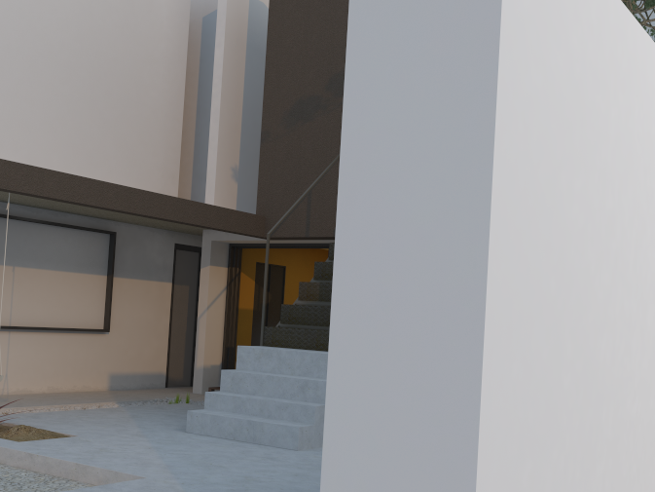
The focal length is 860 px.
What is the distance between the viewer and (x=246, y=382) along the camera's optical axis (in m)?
7.31

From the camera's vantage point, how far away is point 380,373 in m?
2.40

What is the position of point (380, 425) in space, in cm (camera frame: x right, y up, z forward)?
(15, -50, 238)

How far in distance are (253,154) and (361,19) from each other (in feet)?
31.9

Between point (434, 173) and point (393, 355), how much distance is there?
51cm

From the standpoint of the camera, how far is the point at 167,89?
39.2 feet

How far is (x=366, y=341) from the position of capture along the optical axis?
2.43 meters

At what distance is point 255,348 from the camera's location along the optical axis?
7549 millimetres

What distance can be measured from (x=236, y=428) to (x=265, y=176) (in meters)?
4.48

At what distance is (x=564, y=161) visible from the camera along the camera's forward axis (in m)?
2.74

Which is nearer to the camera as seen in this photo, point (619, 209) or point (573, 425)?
point (573, 425)

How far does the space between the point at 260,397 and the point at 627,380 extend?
412 cm

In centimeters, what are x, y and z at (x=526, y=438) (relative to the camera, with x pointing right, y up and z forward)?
(58, -56, 249)

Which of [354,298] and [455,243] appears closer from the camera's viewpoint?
[455,243]

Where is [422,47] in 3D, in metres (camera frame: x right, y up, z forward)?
(0.27, 0.55, 2.43)

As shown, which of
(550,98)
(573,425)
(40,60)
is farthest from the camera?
(40,60)

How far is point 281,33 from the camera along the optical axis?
10.7 m

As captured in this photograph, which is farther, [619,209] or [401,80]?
[619,209]

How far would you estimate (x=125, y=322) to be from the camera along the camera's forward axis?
1126 centimetres

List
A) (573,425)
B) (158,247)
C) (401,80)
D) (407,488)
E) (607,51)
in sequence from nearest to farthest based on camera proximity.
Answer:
(407,488) → (401,80) → (573,425) → (607,51) → (158,247)

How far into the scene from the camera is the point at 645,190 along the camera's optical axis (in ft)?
11.8

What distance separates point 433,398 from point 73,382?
903 cm

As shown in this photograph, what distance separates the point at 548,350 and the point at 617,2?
1.39m
